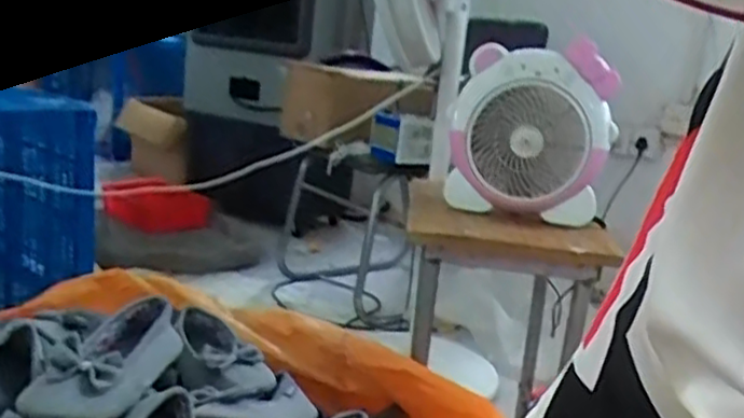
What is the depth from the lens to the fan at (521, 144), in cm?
117.0
